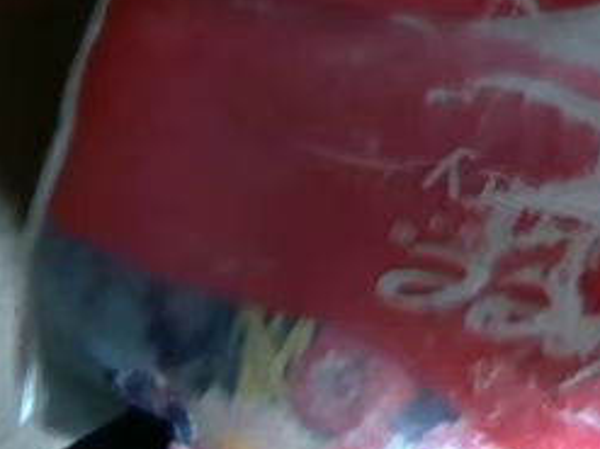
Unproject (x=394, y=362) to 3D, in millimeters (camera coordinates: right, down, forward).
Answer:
(11, 16, 91)

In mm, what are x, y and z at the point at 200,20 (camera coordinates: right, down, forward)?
(-10, -20, 81)

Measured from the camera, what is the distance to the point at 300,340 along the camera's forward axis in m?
0.090

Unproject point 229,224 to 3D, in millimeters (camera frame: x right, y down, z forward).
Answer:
(-7, 0, 87)

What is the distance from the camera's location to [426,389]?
0.303 feet

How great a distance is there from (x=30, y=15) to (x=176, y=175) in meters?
0.045

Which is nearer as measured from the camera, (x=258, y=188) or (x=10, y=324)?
(x=258, y=188)

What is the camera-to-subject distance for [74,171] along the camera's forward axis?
3.52 inches

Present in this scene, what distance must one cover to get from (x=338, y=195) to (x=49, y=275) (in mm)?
33

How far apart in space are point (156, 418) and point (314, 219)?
1.19 inches

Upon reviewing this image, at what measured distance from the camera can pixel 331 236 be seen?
0.281ft

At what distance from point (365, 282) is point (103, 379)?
0.103 ft

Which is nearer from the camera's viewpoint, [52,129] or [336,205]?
[336,205]

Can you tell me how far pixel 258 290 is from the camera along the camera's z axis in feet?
0.290

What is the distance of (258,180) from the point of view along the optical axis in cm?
8.5

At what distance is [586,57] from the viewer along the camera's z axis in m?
0.081

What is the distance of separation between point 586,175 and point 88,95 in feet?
0.177

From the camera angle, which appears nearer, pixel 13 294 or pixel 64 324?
pixel 64 324

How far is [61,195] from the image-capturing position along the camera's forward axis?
9.1cm

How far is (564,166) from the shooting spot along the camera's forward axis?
8.4 cm
